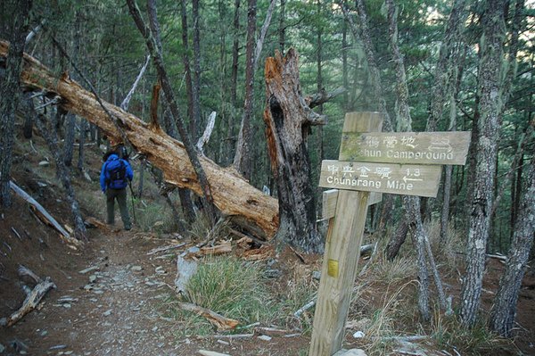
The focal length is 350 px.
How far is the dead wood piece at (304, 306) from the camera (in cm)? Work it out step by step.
Edges: (293, 315), (316, 299)
True size ≈ 37.6 cm
Size in pixels = √((316 - 293)² + (315 - 299)²) = 28 px
Distance from the camera = focal length · true size / size in pixels = 350 · 37.6 / 28 = 470.0 cm
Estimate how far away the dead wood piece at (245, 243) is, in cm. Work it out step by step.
Edges: (235, 241), (252, 241)
True size ≈ 30.8 cm
Size in pixels = 252 - 235 = 17 px
Distance from the camera = focal length · true size / size in pixels = 350 · 30.8 / 17 = 634.1 cm
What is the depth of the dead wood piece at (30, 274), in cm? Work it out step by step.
Edges: (17, 268), (41, 280)
True size ≈ 38.5 cm
Size in pixels = √((41 - 17)² + (280 - 268)²) = 27 px
Distance from the camera = focal length · true size / size in pixels = 350 · 38.5 / 27 = 499.1 cm
